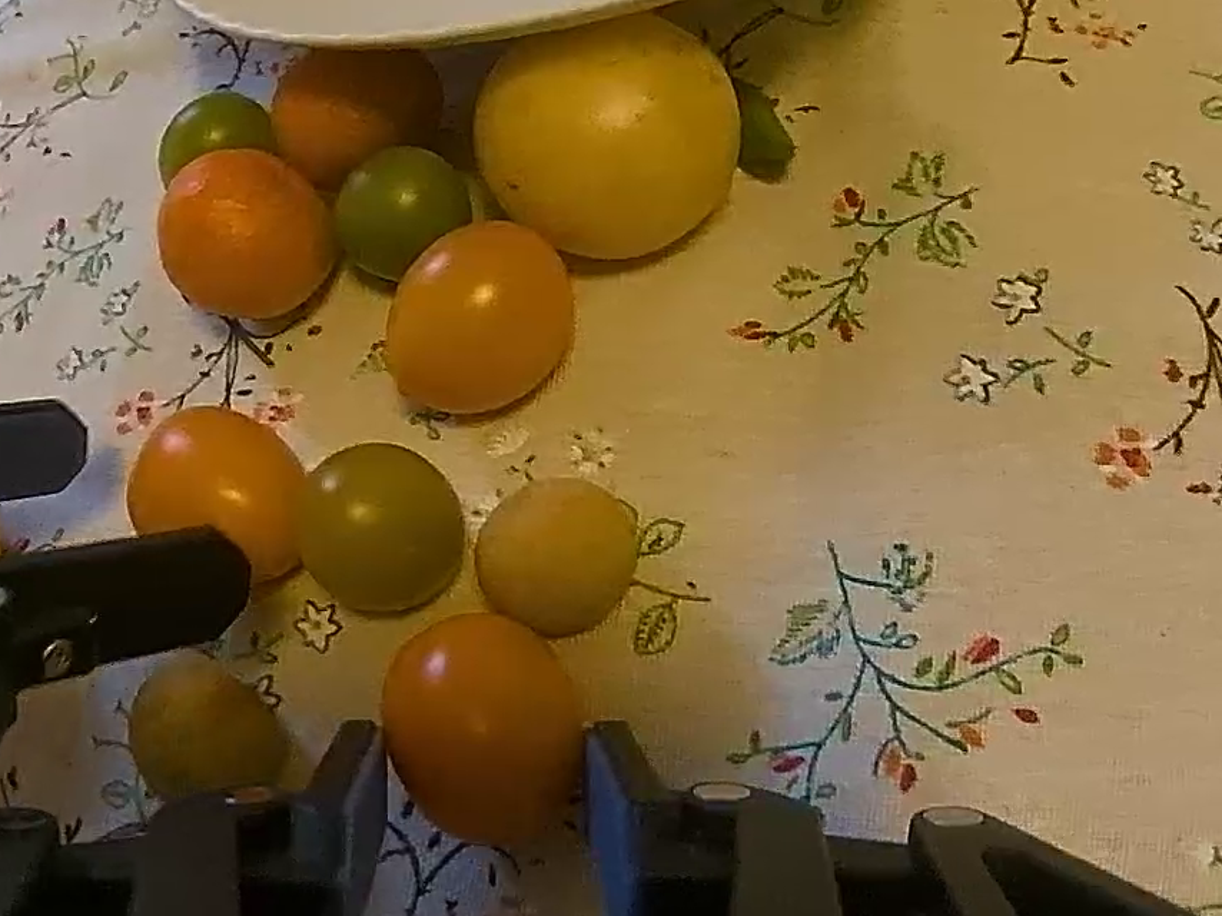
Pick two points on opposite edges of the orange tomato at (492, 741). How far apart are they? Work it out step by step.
True span ~ 3.4 cm
Edge pixels: (433, 622), (543, 841)
Span in pixels = sqrt((543 - 433)**2 + (841 - 622)**2) = 245 px
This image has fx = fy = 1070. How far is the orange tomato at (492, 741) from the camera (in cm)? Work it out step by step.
Depth = focal length * true span / span in pixels = 1070 * 3.4 / 245 = 14.8 cm
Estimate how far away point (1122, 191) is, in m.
0.168
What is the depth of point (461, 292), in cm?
18.1
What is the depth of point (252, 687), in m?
0.194
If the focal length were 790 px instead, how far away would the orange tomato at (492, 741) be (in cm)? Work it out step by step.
Depth = focal length * true span / span in pixels = 790 * 3.4 / 245 = 11.0 cm
